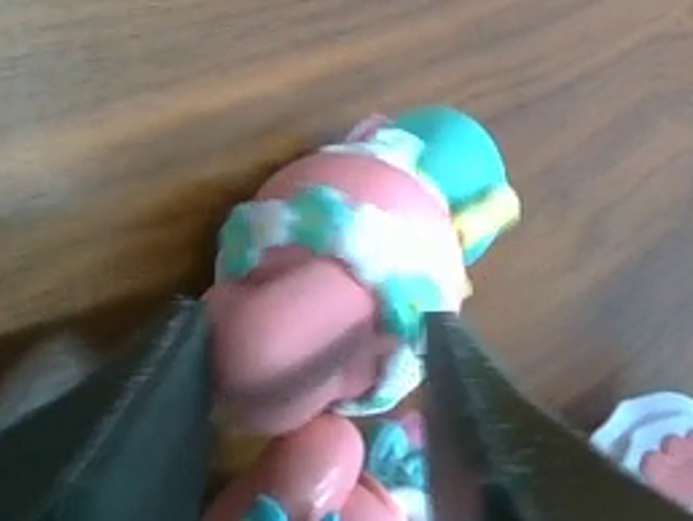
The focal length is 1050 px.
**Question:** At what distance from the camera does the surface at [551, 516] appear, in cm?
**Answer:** 7.9 cm

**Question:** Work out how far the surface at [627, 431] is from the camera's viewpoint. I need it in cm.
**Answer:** 26.3 cm

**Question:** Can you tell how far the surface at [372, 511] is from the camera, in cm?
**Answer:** 16.2 cm

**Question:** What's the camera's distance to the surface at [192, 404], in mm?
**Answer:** 133 mm

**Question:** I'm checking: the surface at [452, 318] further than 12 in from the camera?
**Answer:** no

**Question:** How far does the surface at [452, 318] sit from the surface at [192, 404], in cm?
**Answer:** 3.5 cm

